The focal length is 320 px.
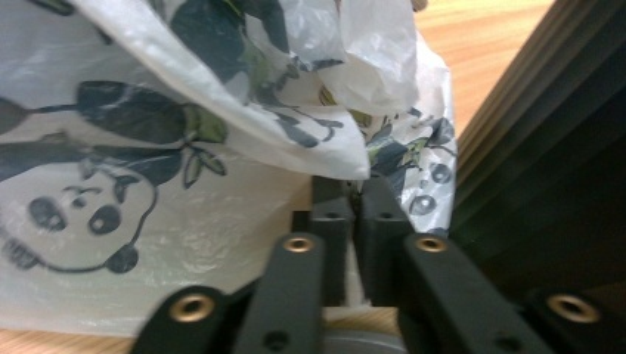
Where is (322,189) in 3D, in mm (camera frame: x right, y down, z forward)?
(3, 4, 95)

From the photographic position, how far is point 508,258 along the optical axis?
0.394 feet

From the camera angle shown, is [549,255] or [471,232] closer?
[549,255]

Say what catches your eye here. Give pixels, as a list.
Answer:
- bag (183, 177)

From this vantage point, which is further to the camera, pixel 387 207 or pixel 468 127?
pixel 468 127

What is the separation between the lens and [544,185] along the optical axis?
0.104 metres

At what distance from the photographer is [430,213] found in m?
0.122

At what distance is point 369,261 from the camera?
0.261 ft

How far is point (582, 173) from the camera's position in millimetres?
91

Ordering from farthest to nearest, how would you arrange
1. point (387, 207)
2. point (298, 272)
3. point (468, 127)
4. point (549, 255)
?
1. point (468, 127)
2. point (549, 255)
3. point (387, 207)
4. point (298, 272)

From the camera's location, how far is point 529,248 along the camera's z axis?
112 mm

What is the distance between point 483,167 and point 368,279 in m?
0.082

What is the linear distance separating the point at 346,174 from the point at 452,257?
0.132 ft

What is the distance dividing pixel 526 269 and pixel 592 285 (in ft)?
0.068

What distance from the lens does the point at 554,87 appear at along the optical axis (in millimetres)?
101

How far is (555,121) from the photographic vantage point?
99 mm

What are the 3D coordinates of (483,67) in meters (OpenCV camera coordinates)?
(0.140, -0.091, 0.261)

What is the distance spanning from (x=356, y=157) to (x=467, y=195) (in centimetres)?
7.3
